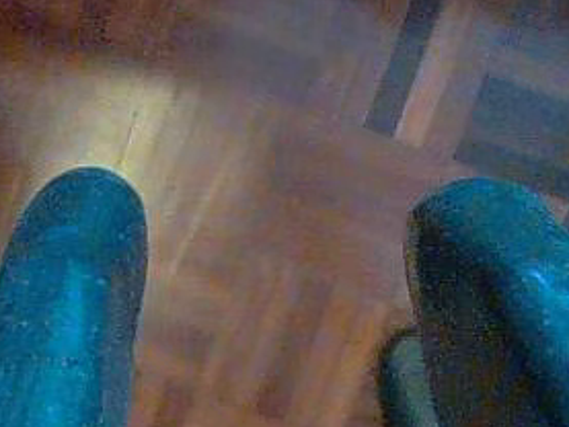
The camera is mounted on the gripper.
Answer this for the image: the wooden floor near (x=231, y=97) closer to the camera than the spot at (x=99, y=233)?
no

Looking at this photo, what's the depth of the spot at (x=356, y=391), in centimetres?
66.5 cm

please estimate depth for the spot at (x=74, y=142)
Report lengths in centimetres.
65.8 cm

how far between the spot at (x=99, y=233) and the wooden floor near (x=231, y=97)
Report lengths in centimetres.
58.9 cm

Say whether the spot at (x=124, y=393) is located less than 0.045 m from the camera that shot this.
no

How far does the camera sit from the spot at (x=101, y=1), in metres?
0.654 m

